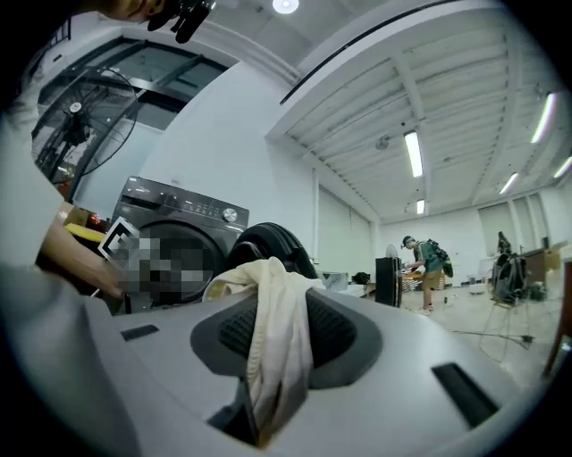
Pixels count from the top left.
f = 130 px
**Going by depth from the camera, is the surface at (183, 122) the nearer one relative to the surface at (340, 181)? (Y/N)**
Y

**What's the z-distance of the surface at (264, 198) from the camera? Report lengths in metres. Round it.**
The distance from the camera to the surface at (264, 198) comes out to 1.7 m.

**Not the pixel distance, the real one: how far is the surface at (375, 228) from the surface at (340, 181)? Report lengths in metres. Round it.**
The straight-line distance between the surface at (375, 228) and the surface at (340, 181) is 3.0 m.

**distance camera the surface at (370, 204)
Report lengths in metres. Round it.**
Relative to the camera, the surface at (370, 204) sits at a depth of 4.2 m.

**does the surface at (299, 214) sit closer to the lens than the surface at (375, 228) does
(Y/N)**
Y

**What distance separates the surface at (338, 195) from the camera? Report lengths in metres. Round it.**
Measured from the camera, the surface at (338, 195) is 3.4 m away.

